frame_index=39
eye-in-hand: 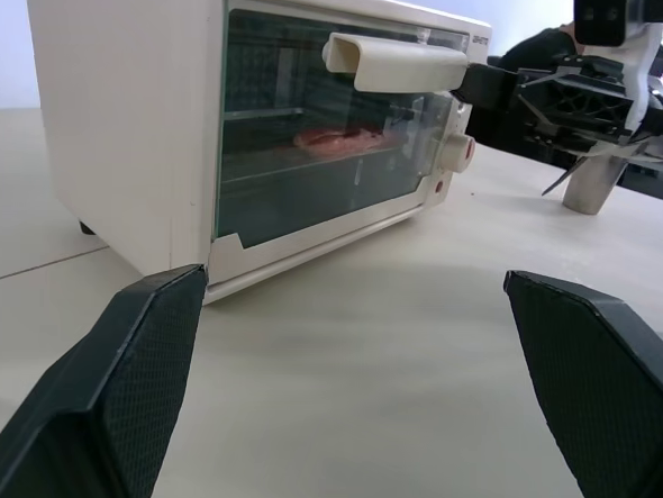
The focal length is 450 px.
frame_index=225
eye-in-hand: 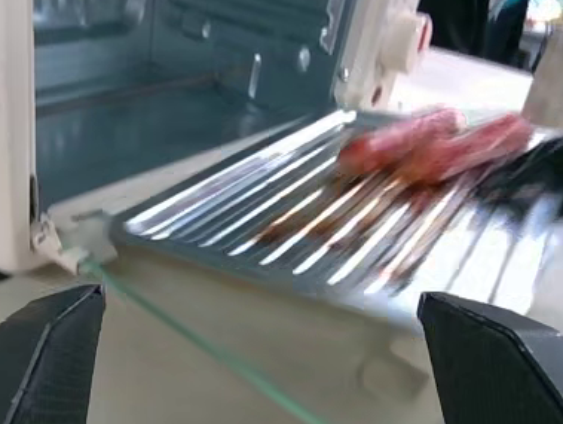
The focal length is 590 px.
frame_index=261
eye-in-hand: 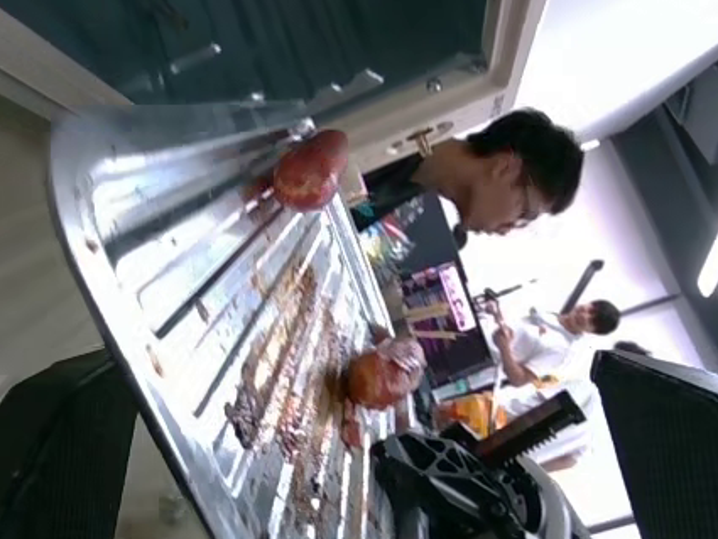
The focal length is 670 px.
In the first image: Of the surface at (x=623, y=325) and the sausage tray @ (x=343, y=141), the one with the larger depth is the sausage tray @ (x=343, y=141).
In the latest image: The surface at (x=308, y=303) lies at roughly 8 inches from the camera.
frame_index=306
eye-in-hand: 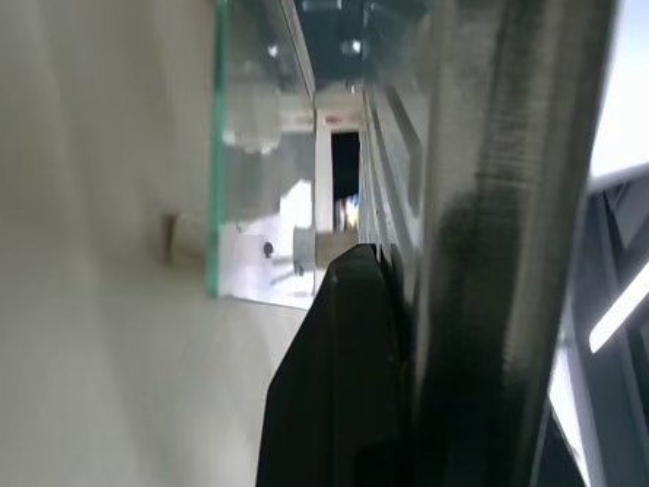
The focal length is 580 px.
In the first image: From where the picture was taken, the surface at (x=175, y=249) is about 9 inches away.
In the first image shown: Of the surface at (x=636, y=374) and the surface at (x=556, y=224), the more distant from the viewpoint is the surface at (x=556, y=224).
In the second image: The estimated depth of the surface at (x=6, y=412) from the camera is 2 inches.
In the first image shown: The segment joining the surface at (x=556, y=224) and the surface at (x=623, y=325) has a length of 20 inches.
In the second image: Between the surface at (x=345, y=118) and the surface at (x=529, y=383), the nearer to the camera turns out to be the surface at (x=529, y=383).
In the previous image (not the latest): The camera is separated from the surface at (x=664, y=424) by 3 inches.
